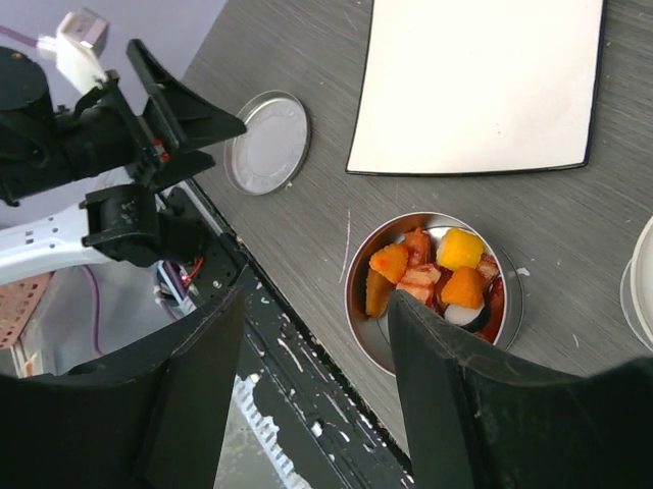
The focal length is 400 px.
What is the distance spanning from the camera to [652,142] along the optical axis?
297 mm

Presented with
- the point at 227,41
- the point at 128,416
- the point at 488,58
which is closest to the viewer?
the point at 128,416

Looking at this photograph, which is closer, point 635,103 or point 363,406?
point 635,103

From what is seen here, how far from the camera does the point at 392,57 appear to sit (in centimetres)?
41.8

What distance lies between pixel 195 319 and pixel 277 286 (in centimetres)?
37.3

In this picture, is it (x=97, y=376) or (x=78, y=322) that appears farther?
(x=78, y=322)

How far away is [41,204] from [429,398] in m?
0.804

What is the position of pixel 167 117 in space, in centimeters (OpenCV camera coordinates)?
(-12.8, -11.0, 33.4)

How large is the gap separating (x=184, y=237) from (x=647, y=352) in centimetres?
48.1

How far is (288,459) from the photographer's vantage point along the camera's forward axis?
42.9 cm

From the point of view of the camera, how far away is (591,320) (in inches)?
11.88

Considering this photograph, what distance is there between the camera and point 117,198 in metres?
0.448

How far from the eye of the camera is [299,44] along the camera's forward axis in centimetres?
51.6

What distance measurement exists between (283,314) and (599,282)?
30.8cm

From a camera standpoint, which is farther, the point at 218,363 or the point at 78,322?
the point at 78,322

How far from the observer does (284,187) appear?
49.5 cm

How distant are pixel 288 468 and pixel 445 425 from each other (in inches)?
15.89

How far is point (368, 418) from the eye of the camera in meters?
0.391

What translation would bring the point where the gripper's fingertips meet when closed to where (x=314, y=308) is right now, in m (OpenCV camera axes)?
(-0.005, 0.047, 0.295)

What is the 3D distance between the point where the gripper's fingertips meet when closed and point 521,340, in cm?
25.0

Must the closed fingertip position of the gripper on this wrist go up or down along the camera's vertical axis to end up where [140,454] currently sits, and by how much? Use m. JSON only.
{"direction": "down", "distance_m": 0.017}

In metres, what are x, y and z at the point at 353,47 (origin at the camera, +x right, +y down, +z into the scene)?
(0.038, -0.236, 0.466)

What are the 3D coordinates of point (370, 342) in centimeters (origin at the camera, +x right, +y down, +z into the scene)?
(4.4, 8.3, 35.5)

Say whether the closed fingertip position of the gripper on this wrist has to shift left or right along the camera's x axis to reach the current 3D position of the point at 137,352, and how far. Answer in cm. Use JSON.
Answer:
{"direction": "left", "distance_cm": 3.7}

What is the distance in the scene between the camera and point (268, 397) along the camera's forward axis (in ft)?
1.495

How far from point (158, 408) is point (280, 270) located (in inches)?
16.03

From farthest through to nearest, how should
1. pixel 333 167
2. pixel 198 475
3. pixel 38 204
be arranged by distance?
pixel 38 204
pixel 333 167
pixel 198 475
